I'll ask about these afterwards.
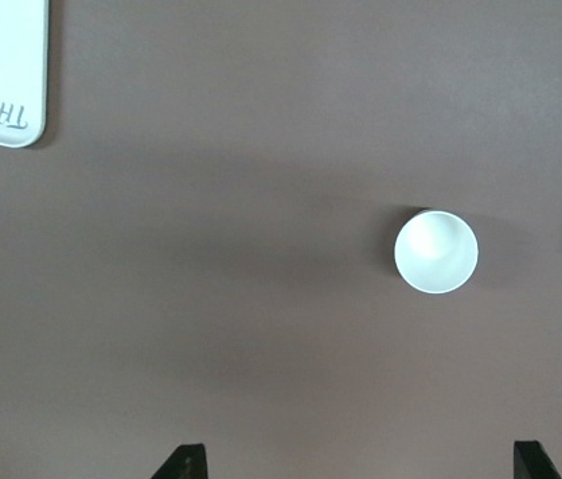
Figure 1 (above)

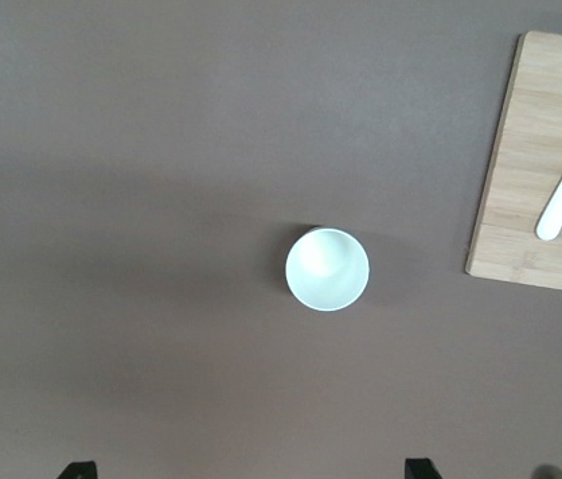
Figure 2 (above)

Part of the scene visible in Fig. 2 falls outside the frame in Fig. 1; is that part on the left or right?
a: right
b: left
a: right
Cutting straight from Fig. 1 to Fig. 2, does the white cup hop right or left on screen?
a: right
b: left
b: left
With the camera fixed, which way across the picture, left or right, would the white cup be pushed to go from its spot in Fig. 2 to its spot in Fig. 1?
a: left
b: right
b: right
